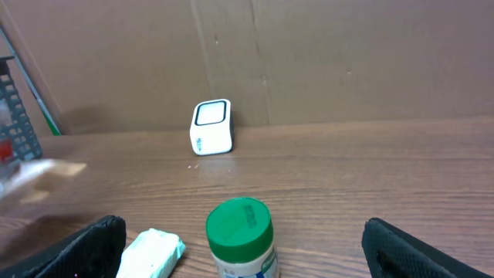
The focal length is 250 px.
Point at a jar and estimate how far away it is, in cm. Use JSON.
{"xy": [239, 224], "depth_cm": 24.0}
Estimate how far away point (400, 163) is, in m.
0.412
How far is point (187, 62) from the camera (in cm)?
64.7
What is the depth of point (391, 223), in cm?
30.8
